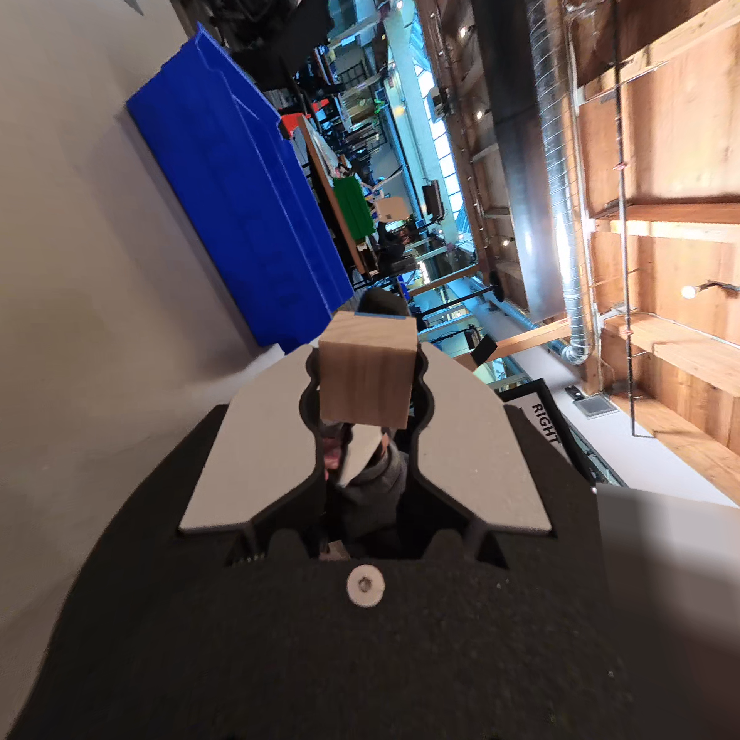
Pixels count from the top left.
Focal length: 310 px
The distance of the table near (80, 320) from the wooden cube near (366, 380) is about 0.19 m.
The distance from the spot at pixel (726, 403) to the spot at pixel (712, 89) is 2.79 m.
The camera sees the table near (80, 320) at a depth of 0.19 m.
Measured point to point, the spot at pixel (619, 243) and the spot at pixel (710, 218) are 1.27 m apart.
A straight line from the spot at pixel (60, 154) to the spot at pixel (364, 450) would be 0.30 m long.
